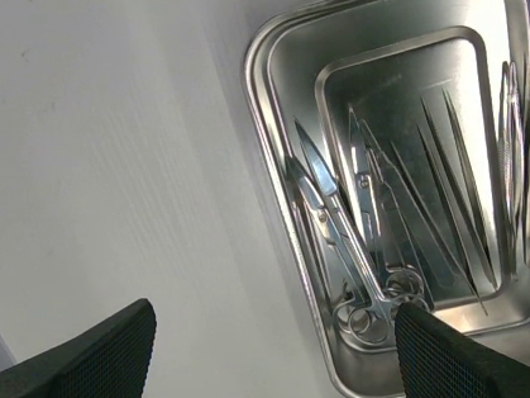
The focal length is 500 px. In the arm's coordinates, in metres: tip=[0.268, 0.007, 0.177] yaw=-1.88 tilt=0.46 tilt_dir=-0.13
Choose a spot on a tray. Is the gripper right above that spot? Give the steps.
Tray: at (301, 41)
Going straight down, the gripper lands at: (300, 168)
Gap right in the picture ≈ 0.000 m
Gap up in the picture ≈ 0.070 m
Picture right, in the arm's axes = (cos(yaw), sin(yaw)) = (cos(-1.88), sin(-1.88)) = (-0.304, -0.953)
Picture up, in the arm's axes = (-sin(yaw), cos(yaw)) = (0.953, -0.304)
Move = gap right * picture right + gap up * picture up = 0.000 * (-0.304, -0.953) + 0.070 * (0.953, -0.304) = (0.067, -0.021) m
Goal = tip + move = (0.268, 0.007) + (0.067, -0.021) = (0.335, -0.014) m
Distance to move = sqrt(0.067^2 + (-0.021)^2) = 0.070 m
Lined up (within 0.02 m)? 0.070 >= 0.02, so no
